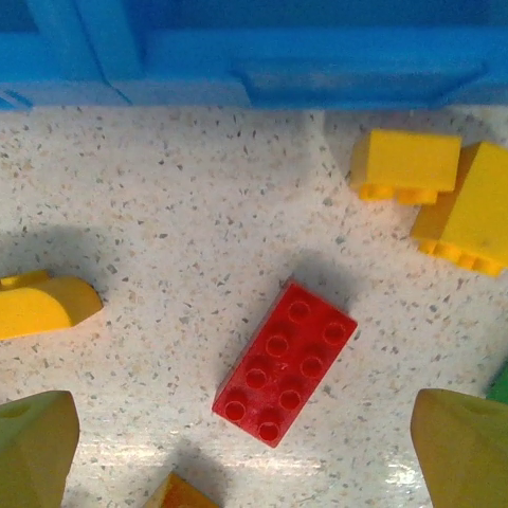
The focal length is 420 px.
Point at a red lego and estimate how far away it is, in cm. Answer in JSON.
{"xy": [303, 333], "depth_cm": 16.7}
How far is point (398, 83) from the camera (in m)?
0.134
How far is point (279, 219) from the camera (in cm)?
18.2
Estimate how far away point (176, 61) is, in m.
0.124
